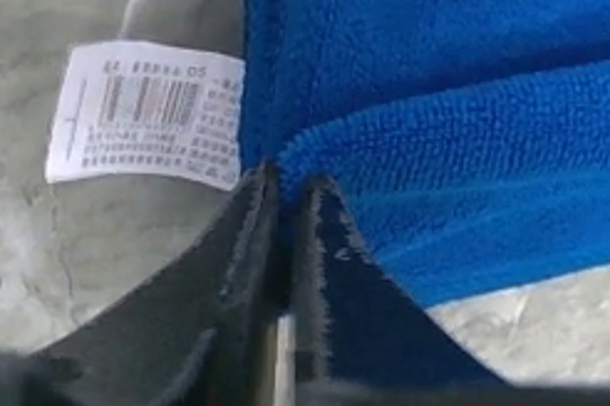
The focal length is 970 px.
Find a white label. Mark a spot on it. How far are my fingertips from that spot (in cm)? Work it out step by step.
Where the fingertips would meet: pixel (292, 193), depth: about 14.9 cm
White label: pixel (145, 107), depth: about 16.0 cm
Ahead = object depth - fingertip depth = 16.0 - 14.9 = 1.1 cm
Right of the fingertips: about -2.5 cm
Down from the fingertips: about -1.3 cm
Distance = sqrt(ahead^2 + right^2 + down^2) = sqrt(1.1^2 + (-2.5)^2 + (-1.3)^2) = 3.0 cm
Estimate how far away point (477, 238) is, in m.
0.190
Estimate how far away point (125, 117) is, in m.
0.159
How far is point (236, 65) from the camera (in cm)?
16.2
